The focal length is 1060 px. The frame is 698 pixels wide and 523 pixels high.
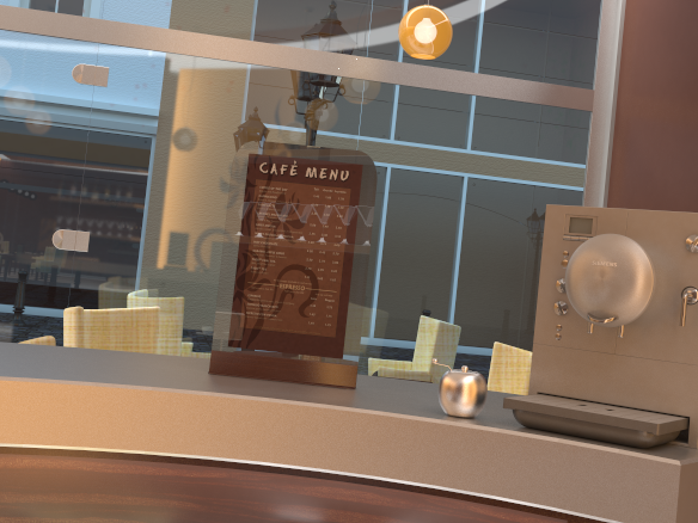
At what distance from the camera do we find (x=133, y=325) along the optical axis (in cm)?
526

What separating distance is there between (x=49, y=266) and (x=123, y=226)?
49cm

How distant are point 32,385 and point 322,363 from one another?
507 millimetres

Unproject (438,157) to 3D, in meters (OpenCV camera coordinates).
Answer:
(0.57, -0.67, 6.75)

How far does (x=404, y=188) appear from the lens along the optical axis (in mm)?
6716

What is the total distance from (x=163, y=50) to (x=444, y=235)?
2.10 m

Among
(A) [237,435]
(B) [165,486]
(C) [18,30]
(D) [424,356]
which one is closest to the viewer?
(A) [237,435]

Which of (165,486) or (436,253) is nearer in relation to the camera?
(165,486)

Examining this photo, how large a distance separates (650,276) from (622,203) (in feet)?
17.4

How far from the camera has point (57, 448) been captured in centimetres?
157

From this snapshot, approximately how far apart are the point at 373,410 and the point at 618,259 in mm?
423

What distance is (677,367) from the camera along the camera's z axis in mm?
1545

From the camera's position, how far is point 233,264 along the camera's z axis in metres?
1.87

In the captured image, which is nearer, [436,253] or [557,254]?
[557,254]

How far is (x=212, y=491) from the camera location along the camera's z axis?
1.78m

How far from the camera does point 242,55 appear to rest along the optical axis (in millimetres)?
6512

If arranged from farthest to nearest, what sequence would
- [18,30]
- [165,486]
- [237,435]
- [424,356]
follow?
[424,356], [18,30], [165,486], [237,435]

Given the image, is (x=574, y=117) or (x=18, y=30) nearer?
(x=18, y=30)

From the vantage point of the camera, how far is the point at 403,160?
22.0 ft

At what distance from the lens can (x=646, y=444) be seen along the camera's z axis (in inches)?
57.3

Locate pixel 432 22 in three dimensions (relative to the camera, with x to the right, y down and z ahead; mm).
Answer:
(445, -1284, 5619)

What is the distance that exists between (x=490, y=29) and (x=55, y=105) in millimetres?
2772

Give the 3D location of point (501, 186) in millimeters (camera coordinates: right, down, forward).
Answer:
(988, -485, 6834)
